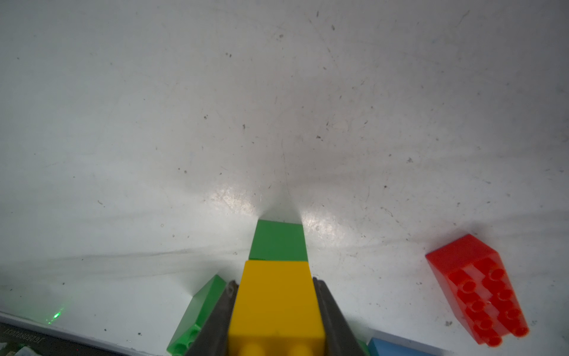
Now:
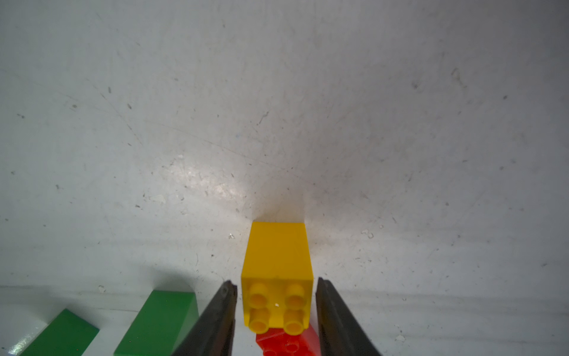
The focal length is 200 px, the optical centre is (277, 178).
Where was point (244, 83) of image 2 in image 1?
out of view
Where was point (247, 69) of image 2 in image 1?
out of view
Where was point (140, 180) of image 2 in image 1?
[327, 106]
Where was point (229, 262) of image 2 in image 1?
[401, 194]
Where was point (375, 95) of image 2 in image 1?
out of view
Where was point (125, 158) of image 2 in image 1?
[317, 84]
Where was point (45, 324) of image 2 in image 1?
[192, 297]
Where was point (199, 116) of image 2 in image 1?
[398, 26]
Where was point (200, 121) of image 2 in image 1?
[398, 31]
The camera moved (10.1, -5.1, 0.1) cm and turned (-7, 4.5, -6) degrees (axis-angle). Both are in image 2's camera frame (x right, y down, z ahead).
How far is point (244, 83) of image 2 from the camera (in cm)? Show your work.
Same point in image 1: out of view, so can't triangulate
Depth by eye ≈ 9.2 cm
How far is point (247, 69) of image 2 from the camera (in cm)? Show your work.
Same point in image 1: out of view, so can't triangulate
Depth by eye ≈ 9.0 cm
